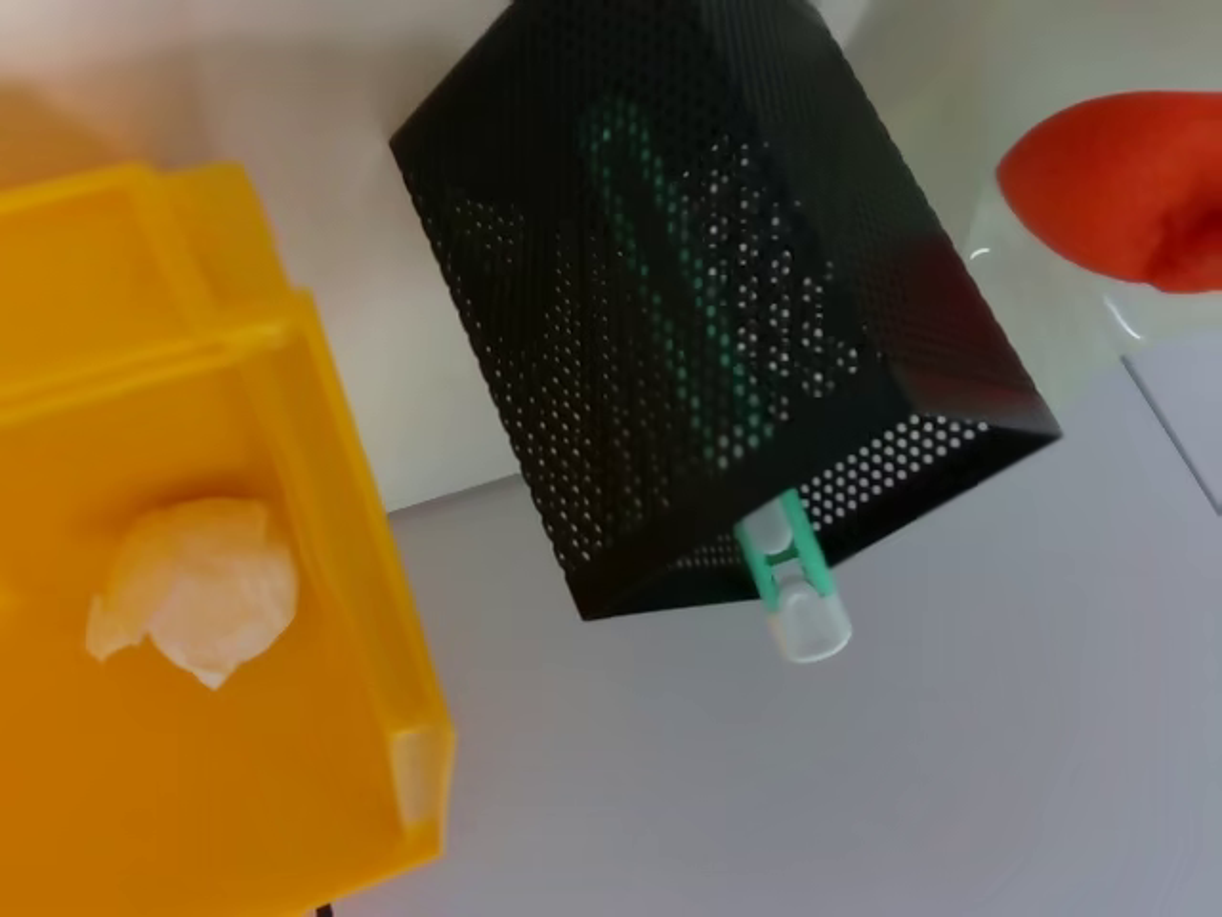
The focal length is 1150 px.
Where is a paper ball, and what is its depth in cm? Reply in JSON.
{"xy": [197, 587], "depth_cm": 30.4}
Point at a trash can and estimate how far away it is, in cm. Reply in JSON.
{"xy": [189, 765], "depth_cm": 32.9}
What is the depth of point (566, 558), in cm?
20.5
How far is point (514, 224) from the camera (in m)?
0.215
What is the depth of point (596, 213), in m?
0.204
